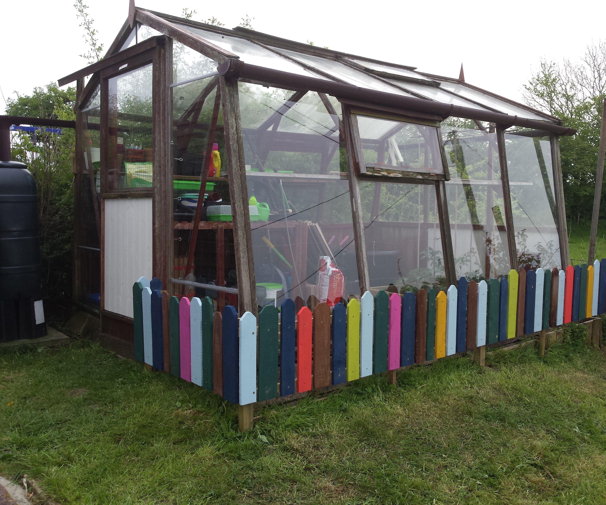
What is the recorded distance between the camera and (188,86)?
15.0ft

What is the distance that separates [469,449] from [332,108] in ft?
9.99

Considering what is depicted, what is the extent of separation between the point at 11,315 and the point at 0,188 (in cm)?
137

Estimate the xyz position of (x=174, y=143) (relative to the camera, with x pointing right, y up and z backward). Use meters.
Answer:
(-1.16, 0.98, -4.74)

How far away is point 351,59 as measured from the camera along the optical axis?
674cm

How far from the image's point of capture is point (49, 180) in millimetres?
6844

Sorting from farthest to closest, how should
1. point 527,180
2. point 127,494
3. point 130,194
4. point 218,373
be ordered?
point 527,180 → point 130,194 → point 218,373 → point 127,494

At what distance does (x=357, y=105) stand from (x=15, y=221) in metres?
3.78

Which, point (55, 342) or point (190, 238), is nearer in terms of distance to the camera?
point (190, 238)

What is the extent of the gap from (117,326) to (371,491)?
3.54 m

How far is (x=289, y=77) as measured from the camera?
4137 millimetres

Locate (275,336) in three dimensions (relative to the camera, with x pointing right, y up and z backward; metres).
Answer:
(-0.18, -0.56, -3.55)

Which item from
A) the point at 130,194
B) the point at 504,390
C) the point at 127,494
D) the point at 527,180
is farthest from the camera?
the point at 527,180

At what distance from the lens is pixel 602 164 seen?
650 centimetres

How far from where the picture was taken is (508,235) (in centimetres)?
607

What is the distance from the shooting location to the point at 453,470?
123 inches

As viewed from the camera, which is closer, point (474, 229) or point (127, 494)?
point (127, 494)

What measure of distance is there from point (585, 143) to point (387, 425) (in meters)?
18.6

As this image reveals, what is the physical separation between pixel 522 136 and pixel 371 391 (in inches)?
158

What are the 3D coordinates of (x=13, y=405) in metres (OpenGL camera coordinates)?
(-2.21, -1.17, -4.02)

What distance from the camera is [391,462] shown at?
3.17 meters

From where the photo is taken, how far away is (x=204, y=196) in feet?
14.8

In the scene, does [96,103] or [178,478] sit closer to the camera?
[178,478]
